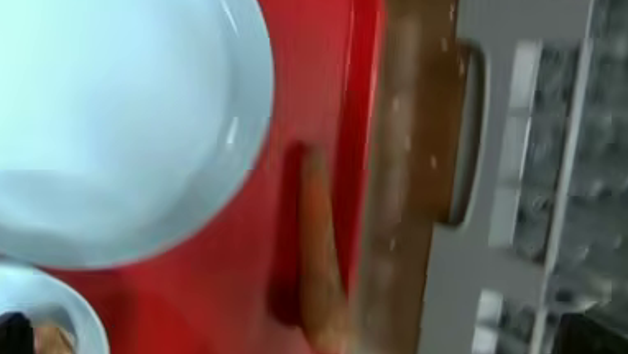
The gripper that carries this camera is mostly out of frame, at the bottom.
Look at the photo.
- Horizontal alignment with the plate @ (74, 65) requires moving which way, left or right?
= left
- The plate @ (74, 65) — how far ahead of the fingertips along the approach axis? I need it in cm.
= 18.6
